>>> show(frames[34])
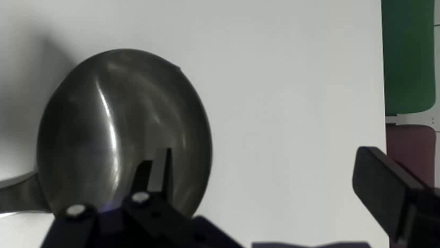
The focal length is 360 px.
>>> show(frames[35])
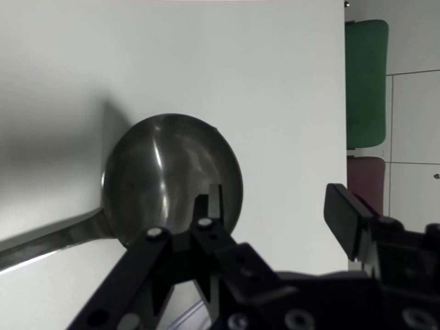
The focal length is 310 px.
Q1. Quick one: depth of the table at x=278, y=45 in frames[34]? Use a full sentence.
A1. The table at x=278, y=45 in frames[34] has a depth from the camera of 37.8 cm.

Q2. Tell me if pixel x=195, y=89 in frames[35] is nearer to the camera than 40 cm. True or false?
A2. True.

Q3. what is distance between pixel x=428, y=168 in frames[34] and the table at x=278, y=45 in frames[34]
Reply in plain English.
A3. Straight-line distance, pixel x=428, y=168 in frames[34] to the table at x=278, y=45 in frames[34]: 109.1 cm.

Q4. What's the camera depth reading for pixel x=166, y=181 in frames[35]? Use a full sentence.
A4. The distance between the lens and pixel x=166, y=181 in frames[35] is 21.5 cm.

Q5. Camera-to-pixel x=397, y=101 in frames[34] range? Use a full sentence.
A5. The image puts pixel x=397, y=101 in frames[34] at a depth of 122.8 cm.

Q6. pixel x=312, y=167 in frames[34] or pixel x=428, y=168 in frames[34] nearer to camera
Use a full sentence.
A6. Checking pixel x=312, y=167 in frames[34] against pixel x=428, y=168 in frames[34], the one with less depth is pixel x=312, y=167 in frames[34].

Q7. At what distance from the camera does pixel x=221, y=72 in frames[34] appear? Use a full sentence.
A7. The camera's distance to pixel x=221, y=72 in frames[34] comes out to 29.8 cm.

